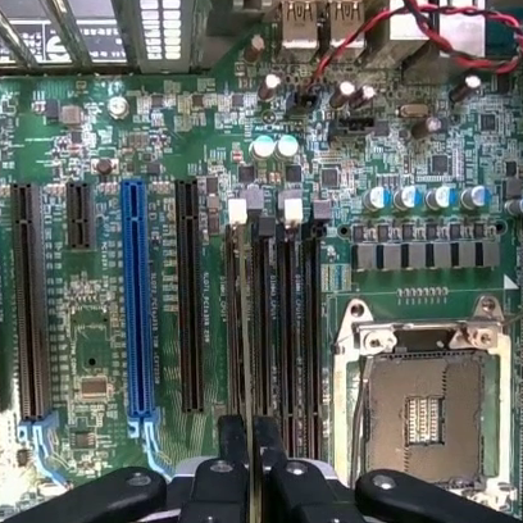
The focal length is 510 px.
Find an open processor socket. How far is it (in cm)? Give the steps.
Pixel: (427, 401)
Opposite edges: (334, 407), (511, 402)
Apparent span = √((511 − 334)² + (407 − 402)²) = 177 px
True span ≈ 7.7 cm
Distance from the camera = focal length × true span / apparent span = 510 × 7.7 / 177 = 22.2 cm
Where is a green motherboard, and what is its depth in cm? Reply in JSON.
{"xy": [94, 349], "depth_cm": 20.2}
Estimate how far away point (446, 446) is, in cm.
21.1
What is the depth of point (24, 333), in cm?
18.9
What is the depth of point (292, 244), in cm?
19.8
